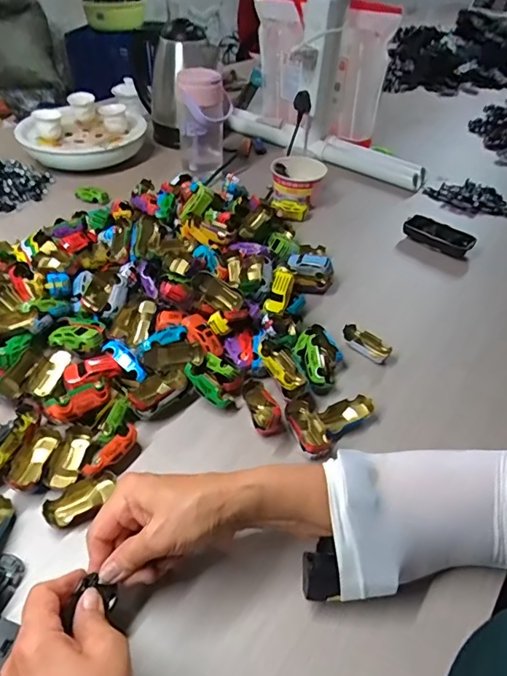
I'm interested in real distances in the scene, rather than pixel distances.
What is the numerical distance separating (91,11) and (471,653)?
2421 millimetres

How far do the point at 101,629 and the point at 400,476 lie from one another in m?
0.235

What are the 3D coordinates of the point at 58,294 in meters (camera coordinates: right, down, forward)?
(-0.244, -0.054, 0.583)

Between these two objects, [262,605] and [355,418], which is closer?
[262,605]

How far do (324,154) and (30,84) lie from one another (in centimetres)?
181.1

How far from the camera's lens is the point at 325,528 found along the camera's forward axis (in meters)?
0.360

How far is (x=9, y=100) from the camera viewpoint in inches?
81.75

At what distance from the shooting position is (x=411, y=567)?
0.361m

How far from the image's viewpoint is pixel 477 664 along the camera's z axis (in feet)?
0.822

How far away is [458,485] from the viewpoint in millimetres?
355

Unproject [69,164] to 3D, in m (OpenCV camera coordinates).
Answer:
(-0.351, -0.332, 0.890)

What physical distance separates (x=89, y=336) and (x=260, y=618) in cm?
34.5

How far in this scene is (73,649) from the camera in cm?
28.0

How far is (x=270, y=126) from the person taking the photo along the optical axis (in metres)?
1.016

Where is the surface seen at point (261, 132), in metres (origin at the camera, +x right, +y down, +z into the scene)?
(0.018, -0.447, 1.011)

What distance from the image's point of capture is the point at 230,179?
30.80 inches

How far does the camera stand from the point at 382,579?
0.351 m

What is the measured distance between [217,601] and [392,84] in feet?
3.873

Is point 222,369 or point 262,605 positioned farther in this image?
point 222,369

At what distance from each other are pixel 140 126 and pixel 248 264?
1.798 ft

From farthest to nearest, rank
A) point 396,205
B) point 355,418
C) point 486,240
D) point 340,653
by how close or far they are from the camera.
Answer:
1. point 396,205
2. point 486,240
3. point 355,418
4. point 340,653

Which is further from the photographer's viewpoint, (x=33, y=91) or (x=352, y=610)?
(x=33, y=91)

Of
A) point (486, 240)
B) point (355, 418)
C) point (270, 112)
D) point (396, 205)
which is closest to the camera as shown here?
point (355, 418)
